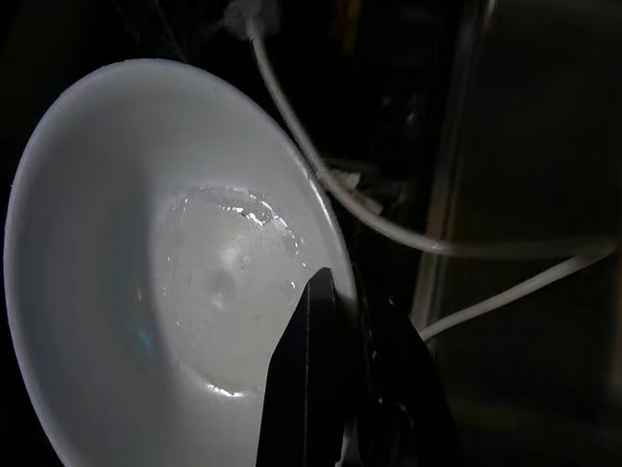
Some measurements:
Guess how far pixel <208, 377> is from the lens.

Around 14.8 cm

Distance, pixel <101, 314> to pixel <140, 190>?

Around 5.3 cm

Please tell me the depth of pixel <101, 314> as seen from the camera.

Around 15.6 cm

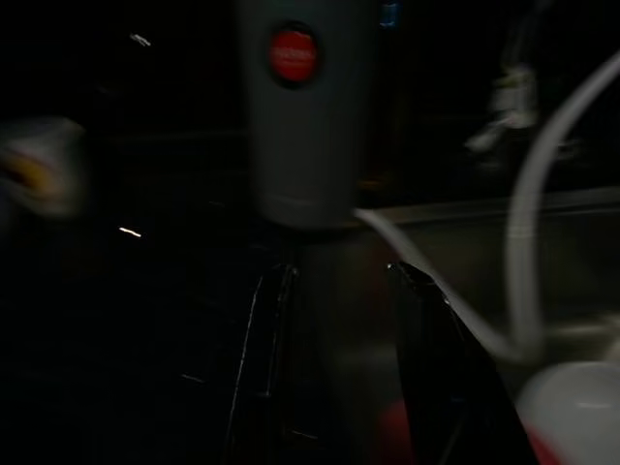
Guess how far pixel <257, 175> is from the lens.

Around 37.2 cm

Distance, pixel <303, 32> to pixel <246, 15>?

Around 4.8 cm

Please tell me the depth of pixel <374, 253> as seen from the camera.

Around 40.7 cm

